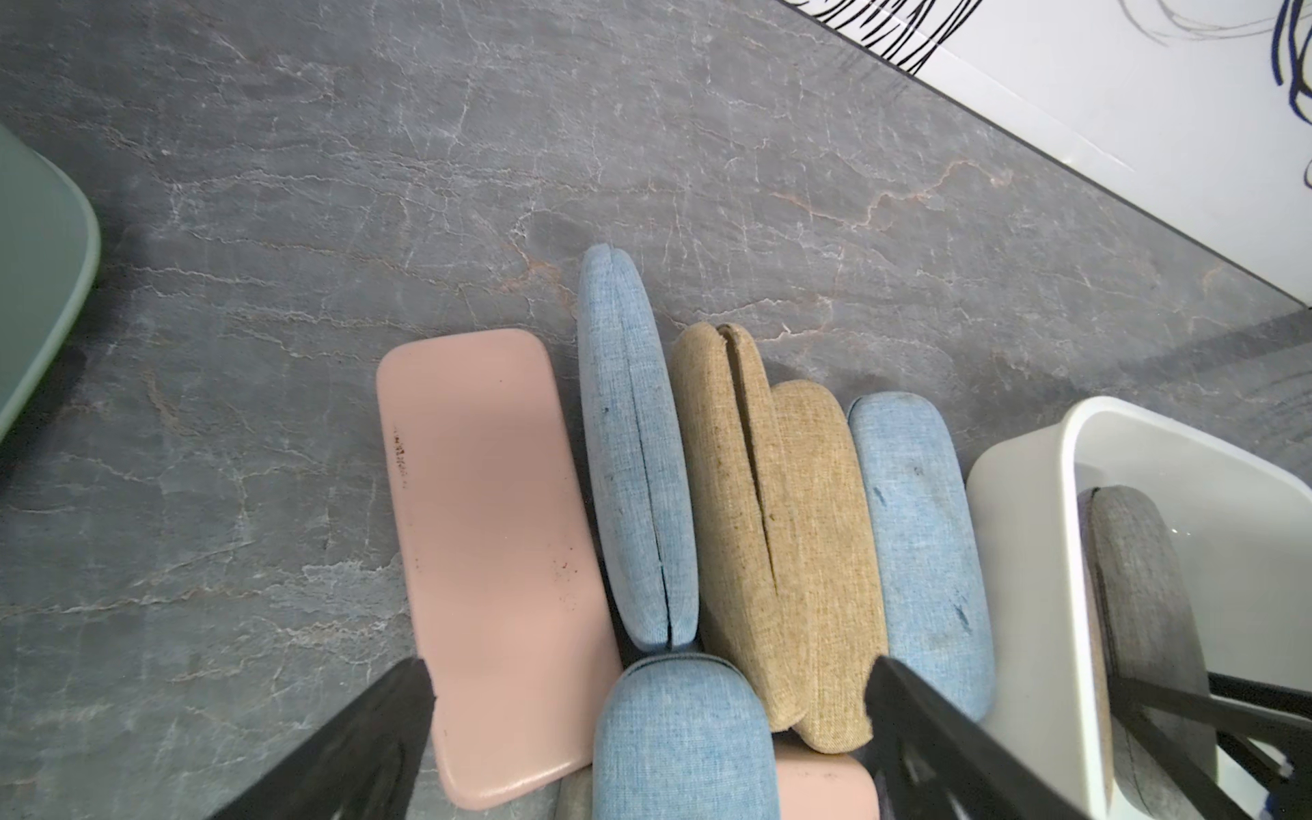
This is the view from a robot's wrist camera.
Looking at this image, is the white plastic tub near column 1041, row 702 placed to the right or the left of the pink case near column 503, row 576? Right.
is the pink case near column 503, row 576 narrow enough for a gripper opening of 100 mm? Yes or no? Yes.
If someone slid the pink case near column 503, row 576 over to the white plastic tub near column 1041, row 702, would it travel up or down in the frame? Down.
